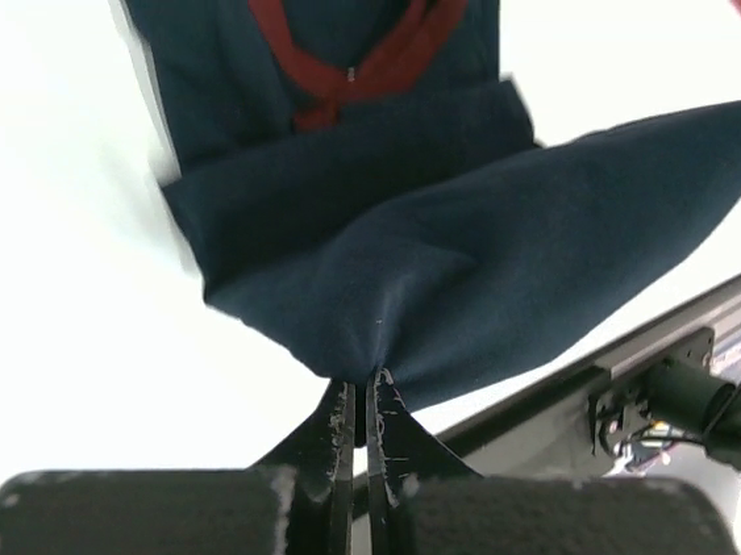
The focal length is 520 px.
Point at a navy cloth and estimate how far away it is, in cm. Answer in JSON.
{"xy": [528, 259], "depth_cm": 16.7}
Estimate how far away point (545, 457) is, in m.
0.450
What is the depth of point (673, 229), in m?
0.186
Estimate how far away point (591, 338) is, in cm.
44.5
